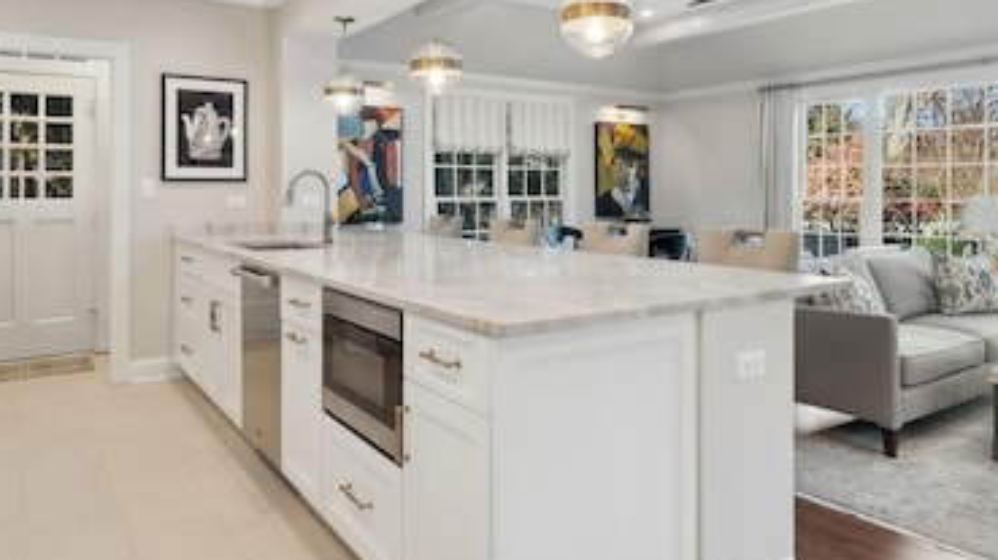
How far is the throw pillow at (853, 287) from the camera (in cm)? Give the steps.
Edge pixels: (808, 300), (885, 308)
Physical size ~ 39.3 cm
Size in the image = sqrt((885 - 808)**2 + (308 - 300)**2) = 77 px
Focal length ~ 730 px
Distance from the camera = focal length * physical size / size in the image = 730 * 39.3 / 77 = 372.6 cm
